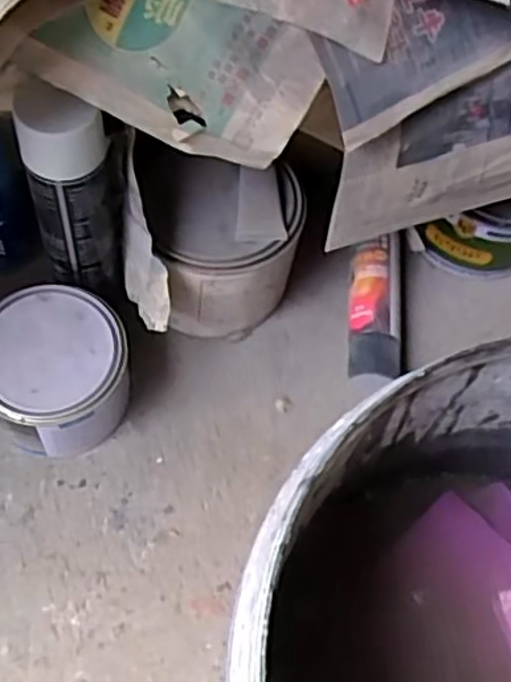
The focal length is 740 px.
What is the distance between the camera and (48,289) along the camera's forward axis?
0.666 metres

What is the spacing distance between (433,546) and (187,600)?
0.804 feet

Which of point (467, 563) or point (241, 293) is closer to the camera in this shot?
point (467, 563)

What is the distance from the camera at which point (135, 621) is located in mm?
639

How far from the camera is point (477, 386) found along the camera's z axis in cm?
39.2

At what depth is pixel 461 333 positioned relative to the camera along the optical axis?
80.6cm

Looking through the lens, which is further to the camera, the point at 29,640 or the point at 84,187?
the point at 29,640

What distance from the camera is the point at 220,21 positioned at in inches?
17.57

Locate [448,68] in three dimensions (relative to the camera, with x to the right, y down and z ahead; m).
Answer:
(0.133, -0.190, 0.513)

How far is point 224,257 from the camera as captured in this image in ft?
2.145

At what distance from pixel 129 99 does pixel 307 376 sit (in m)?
0.370

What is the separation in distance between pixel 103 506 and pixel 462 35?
485 millimetres

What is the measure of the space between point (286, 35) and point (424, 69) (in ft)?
0.352

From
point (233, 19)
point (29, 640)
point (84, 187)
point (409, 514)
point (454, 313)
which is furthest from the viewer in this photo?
point (454, 313)

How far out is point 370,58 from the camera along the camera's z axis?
19.07 inches

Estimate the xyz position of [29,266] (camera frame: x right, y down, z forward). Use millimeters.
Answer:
(-243, -81, 787)

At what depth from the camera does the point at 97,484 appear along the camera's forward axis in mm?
683

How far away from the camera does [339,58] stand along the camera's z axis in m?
0.473

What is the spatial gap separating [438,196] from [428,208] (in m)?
0.014

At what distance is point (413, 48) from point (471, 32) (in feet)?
0.168

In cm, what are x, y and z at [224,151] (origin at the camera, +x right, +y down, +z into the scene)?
(-2.1, -12.6, 48.4)

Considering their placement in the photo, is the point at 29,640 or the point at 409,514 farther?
the point at 29,640

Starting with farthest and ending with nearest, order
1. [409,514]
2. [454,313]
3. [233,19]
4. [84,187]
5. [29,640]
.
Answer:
[454,313], [29,640], [84,187], [409,514], [233,19]
